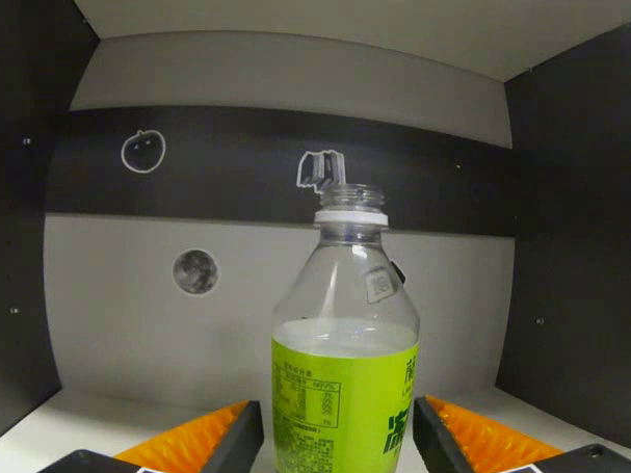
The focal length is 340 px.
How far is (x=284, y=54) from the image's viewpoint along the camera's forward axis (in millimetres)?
289

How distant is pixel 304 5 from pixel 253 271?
0.950 feet

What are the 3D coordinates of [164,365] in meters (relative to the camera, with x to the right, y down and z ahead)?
(-0.143, 0.134, 0.267)

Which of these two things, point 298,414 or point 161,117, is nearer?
point 298,414

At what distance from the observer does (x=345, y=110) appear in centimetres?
29.6

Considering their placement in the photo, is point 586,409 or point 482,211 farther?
point 482,211

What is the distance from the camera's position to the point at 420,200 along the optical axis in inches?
12.02

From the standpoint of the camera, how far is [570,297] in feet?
0.789

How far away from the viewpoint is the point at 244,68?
0.282 metres

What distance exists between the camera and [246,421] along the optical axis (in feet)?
0.415

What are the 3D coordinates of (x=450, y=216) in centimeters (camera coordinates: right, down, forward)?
(13.4, -2.3, 31.1)

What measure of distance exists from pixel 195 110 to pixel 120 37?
6.56 inches

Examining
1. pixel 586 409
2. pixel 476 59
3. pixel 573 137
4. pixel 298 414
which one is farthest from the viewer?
pixel 476 59

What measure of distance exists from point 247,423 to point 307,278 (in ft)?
0.270

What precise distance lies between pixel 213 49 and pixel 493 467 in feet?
1.310

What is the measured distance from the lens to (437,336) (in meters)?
0.312

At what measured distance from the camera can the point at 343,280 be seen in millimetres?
119

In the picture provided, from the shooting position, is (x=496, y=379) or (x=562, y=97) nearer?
(x=562, y=97)

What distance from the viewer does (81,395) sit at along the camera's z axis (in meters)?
0.245

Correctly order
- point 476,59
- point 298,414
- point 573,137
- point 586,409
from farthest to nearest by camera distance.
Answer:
point 476,59, point 573,137, point 586,409, point 298,414

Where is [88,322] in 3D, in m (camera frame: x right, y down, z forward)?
(-0.218, 0.091, 0.255)

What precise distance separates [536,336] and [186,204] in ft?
1.219

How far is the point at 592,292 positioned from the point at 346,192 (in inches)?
10.09
